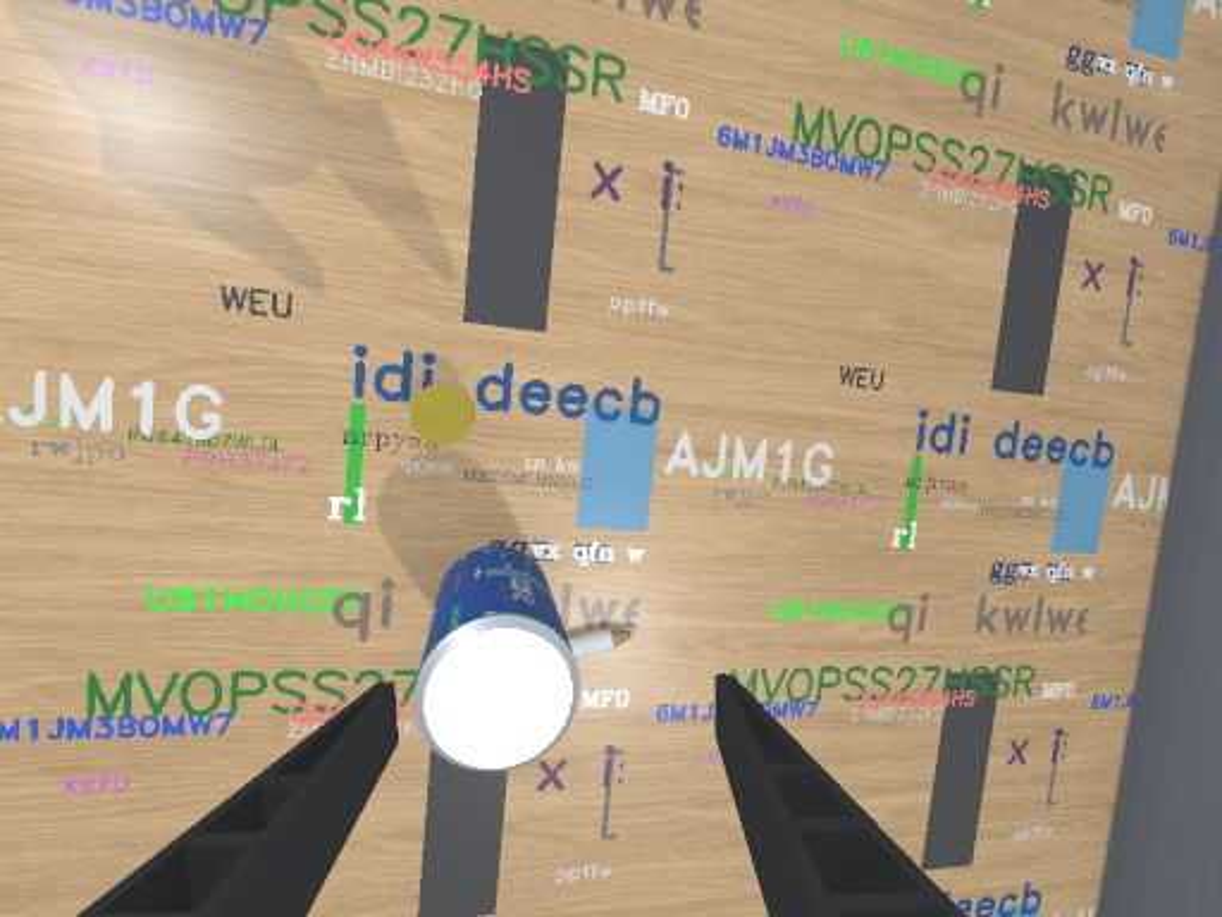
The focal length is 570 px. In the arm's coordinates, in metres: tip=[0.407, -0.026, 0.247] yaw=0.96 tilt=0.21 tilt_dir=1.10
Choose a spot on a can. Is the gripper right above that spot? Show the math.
Can: pixel (495, 665)
Where the gripper would land: (506, 500)
Gap right in the image ≈ -0.010 m
Gap up in the image ≈ -0.045 m
Image right, in the arm's axes = (cos(yaw), sin(yaw)) = (cos(0.96), sin(0.96)) = (0.574, 0.819)
Image up, in the arm's axes = (-sin(yaw), cos(yaw)) = (-0.819, 0.574)
Move = gap right × image right + gap up × image up = -0.010 × (0.574, 0.819) + (-0.045) × (-0.819, 0.574) = (0.031, -0.034) m
New position = tip + move = (0.407, -0.026) + (0.031, -0.034) = (0.438, -0.060) m
Length of the move = √(0.031² + (-0.034)²) = 0.046 m
Lined up (within 0.02 m)? 0.046 ≥ 0.02, so no
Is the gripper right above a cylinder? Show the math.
Cylinder: pixel (442, 414)
Where the gripper would land: (506, 500)
Gap right in the image ≈ -0.032 m
Gap up in the image ≈ 0.052 m
Image right, in the arm's axes = (cos(yaw), sin(yaw)) = (cos(0.96), sin(0.96)) = (0.574, 0.819)
Image up, in the arm's axes = (-sin(yaw), cos(yaw)) = (-0.819, 0.574)
Move = gap right × image right + gap up × image up = -0.032 × (0.574, 0.819) + 0.052 × (-0.819, 0.574) = (-0.061, 0.004) m
New position = tip + move = (0.407, -0.026) + (-0.061, 0.004) = (0.346, -0.022) m
Length of the move = √((-0.061)² + 0.004²) = 0.061 m
Lined up (within 0.02 m)? 0.061 ≥ 0.02, so no
